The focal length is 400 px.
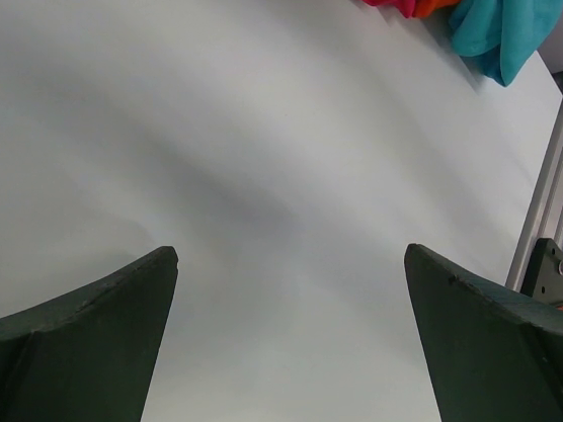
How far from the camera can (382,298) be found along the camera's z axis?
0.250m

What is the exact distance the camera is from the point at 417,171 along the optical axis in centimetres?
27.4

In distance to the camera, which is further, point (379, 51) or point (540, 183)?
point (540, 183)

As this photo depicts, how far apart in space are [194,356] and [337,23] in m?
0.206

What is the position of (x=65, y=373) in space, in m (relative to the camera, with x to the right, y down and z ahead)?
(-0.043, 0.033, 0.080)

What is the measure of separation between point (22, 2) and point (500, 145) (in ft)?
1.126

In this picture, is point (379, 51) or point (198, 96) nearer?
point (198, 96)

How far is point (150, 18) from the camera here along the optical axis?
0.595 feet

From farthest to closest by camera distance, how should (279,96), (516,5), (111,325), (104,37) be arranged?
(516,5), (279,96), (104,37), (111,325)

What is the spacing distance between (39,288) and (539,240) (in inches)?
15.28

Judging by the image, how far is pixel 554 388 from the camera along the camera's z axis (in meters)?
0.064

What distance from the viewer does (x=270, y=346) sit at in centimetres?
20.6

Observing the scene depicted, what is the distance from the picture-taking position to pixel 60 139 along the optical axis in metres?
0.160

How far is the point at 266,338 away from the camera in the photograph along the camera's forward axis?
8.06 inches

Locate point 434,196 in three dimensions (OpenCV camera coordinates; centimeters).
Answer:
(11.2, -1.0, 28.3)

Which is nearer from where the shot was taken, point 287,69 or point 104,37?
point 104,37

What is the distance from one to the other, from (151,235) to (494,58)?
286mm

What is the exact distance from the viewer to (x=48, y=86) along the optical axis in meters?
0.158

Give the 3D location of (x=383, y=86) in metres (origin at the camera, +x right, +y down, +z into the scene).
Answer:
(0.068, -0.083, 0.260)

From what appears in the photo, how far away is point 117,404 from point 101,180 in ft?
0.314

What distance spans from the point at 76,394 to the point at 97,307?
0.060 ft

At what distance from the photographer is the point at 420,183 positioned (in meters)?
0.276

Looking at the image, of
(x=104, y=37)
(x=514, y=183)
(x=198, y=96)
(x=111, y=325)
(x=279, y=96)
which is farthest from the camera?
(x=514, y=183)
